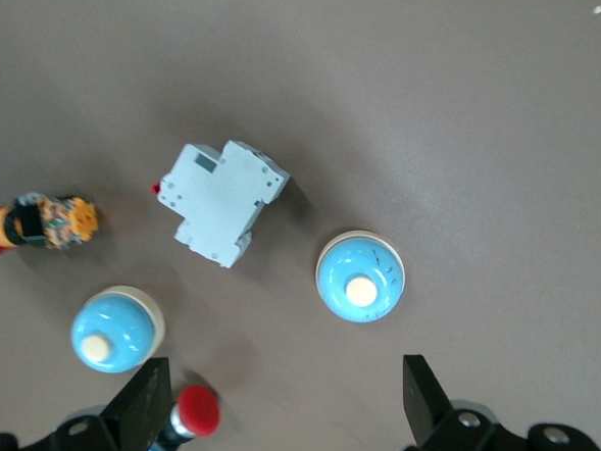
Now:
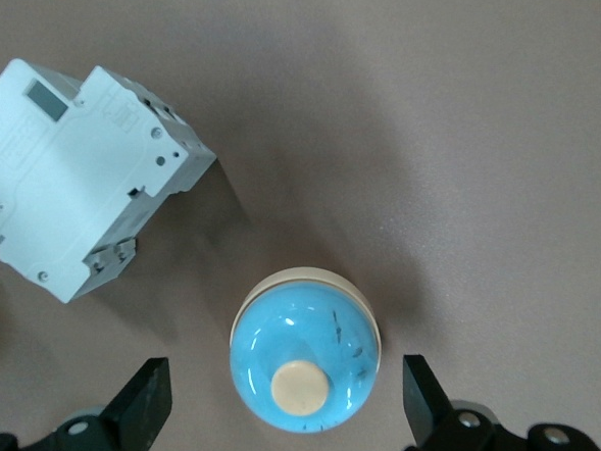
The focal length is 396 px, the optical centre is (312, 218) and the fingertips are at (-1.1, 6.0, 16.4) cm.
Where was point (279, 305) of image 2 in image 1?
[341, 253]
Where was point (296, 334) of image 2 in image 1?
[353, 266]
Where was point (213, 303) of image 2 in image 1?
[301, 260]
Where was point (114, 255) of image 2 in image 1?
[245, 240]
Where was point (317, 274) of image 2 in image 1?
[360, 233]
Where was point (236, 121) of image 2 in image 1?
[298, 153]
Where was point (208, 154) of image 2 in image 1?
[287, 174]
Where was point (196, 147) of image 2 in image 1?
[282, 172]
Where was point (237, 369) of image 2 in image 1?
[324, 291]
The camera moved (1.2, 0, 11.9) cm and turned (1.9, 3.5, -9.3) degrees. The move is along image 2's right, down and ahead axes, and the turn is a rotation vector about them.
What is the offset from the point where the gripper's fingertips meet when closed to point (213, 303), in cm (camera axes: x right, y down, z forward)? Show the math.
Match in image 1: (301, 260)
Lens distortion: small
Corrected for the turn = (301, 260) rotated by (-1.9, -3.5, 9.3) degrees = (269, 269)
Shift in x = 269 - 213 = 56 px
Pixels from centre = 269 - 312 = -43 px
Depth = (focal length × move right - pixels from centre × move ahead) / shift = (396 × 1.2 - (-43) × 11.9) / 56 = (475.2 - (-511.7)) / 56 = 986.9 / 56 = 17.6 cm
Right of the camera = (x - centre x) × depth / focal length = (213 - 312) × 17.6 / 396 = -4.4 cm
Down from the camera = (y - centre y) × depth / focal length = (303 - 218) × 17.6 / 396 = 3.8 cm
Offset = (right, down, depth) - fingertips = (-4.4, 3.8, 17.6) - (-1.1, 6.0, 16.4) = (-3.3, -2.2, 1.2) cm
Between the fingers? no
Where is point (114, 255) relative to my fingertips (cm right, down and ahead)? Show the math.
Match in image 1: (245, 240)
Lens distortion: small
Corrected for the turn = (245, 240) rotated by (-1.9, -3.5, 9.3) degrees = (216, 240)
Shift in x = 216 - 114 = 102 px
Pixels from centre = 216 - 312 = -96 px
Depth = (focal length × move right - pixels from centre × move ahead) / shift = (396 × 1.2 - (-96) × 11.9) / 102 = (475.2 - (-1142.4)) / 102 = 1617.6 / 102 = 15.9 cm
Right of the camera = (x - centre x) × depth / focal length = (114 - 312) × 15.9 / 396 = -8.0 cm
Down from the camera = (y - centre y) × depth / focal length = (255 - 218) × 15.9 / 396 = 1.5 cm
Offset = (right, down, depth) - fingertips = (-8.0, 1.5, 15.9) - (-1.1, 6.0, 16.4) = (-6.9, -4.5, -0.5) cm
Between the fingers? no
